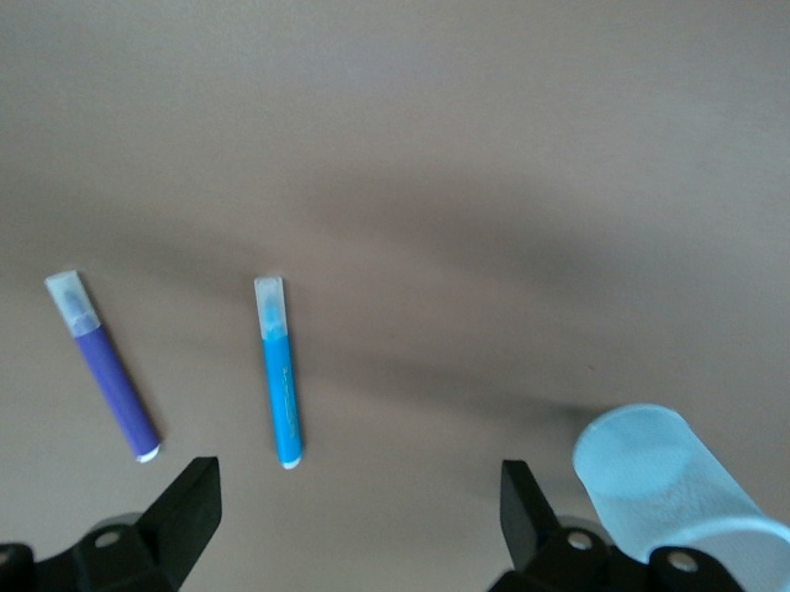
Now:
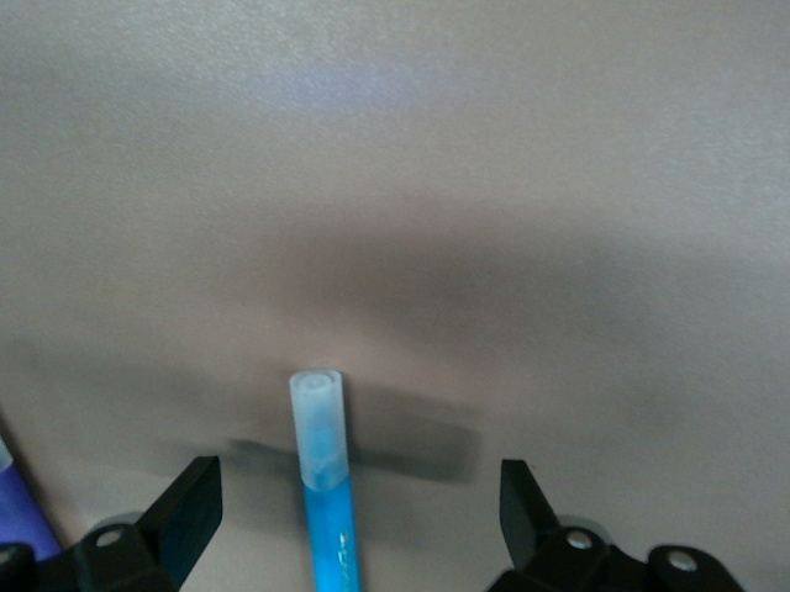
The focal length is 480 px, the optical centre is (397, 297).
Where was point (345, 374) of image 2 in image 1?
[284, 278]
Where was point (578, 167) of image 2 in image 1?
[404, 170]
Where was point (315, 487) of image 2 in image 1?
[268, 339]
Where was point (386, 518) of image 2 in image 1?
[310, 362]
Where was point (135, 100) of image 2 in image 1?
[171, 128]
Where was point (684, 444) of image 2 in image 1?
[474, 323]
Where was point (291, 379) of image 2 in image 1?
[255, 280]
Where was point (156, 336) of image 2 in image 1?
[181, 254]
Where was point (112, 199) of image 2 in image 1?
[158, 179]
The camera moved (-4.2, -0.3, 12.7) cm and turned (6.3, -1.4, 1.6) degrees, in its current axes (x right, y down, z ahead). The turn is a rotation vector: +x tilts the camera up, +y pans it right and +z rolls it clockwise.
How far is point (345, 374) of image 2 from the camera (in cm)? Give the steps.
Match in image 1: (284, 278)
Lens distortion: small
With the camera's turn undone = (284, 278) rotated by (-6.3, 1.4, -1.6) degrees = (296, 334)
Disparity in x = 296 - 345 = -49 px
Pixels from centre = 296 - 397 = -101 px
Depth = (focal length × move right - pixels from centre × move ahead) / disparity = (480 × (-4.2) - (-101) × 12.7) / (-49) = (-2016 - (-1282.7)) / (-49) = -733.3 / (-49) = 15.0 cm
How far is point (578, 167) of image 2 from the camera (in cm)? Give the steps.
Match in image 1: (404, 170)
Lens distortion: small
With the camera's turn undone = (404, 170) rotated by (-6.3, 1.4, -1.6) degrees = (413, 225)
Disparity in x = 413 - 578 = -165 px
Pixels from centre = 413 - 397 = 16 px
Depth = (focal length × move right - pixels from centre × move ahead) / disparity = (480 × (-4.2) - 16 × 12.7) / (-165) = (-2016 - 203.2) / (-165) = -2219.2 / (-165) = 13.4 cm
